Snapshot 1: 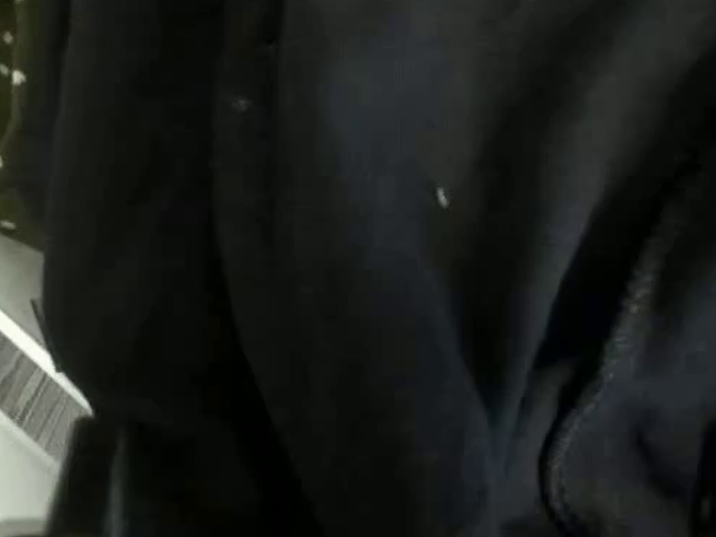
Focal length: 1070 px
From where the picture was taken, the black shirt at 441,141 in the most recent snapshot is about 6.8 inches away.
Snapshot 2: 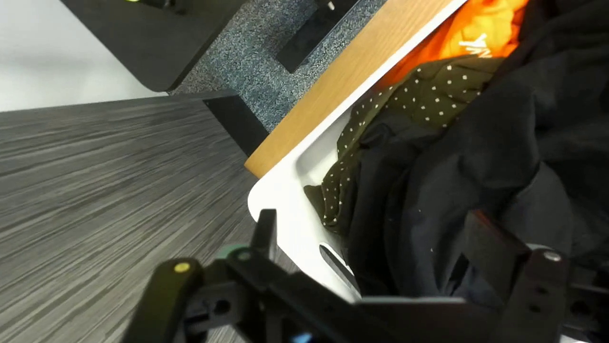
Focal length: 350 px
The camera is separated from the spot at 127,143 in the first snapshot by 8.2 inches.
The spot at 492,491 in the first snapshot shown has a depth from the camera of 7.3 inches.
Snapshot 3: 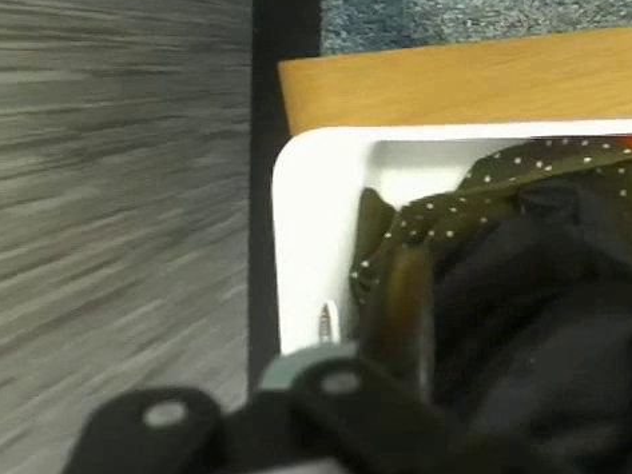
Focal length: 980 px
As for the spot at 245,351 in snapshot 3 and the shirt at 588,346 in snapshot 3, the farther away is the spot at 245,351 in snapshot 3.
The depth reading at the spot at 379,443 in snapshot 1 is 7.1 inches.
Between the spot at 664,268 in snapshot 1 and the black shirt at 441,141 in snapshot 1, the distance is 1.7 inches.
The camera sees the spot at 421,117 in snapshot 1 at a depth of 6.7 inches.
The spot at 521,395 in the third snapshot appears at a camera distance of 18.3 inches.
